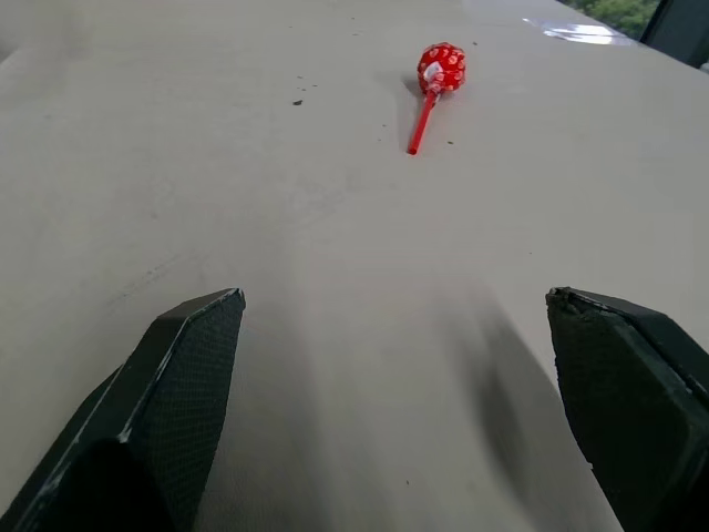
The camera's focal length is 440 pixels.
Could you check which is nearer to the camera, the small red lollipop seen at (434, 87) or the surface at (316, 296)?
Between the small red lollipop seen at (434, 87) and the surface at (316, 296), the one that comes first in depth is the surface at (316, 296).
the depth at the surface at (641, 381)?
The surface at (641, 381) sits 66 mm from the camera.
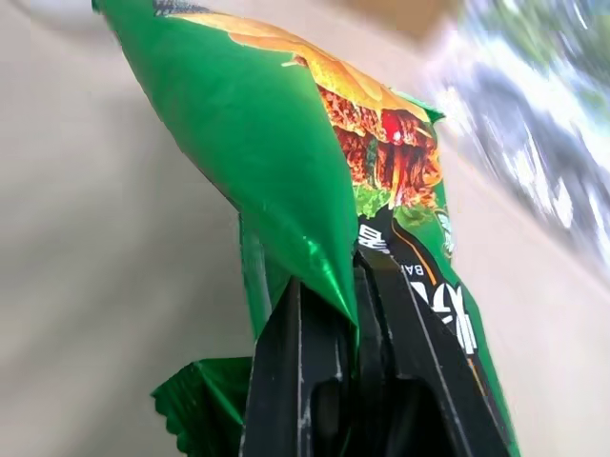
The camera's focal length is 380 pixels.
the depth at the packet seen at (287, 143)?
The packet seen at (287, 143) sits 77 mm from the camera.
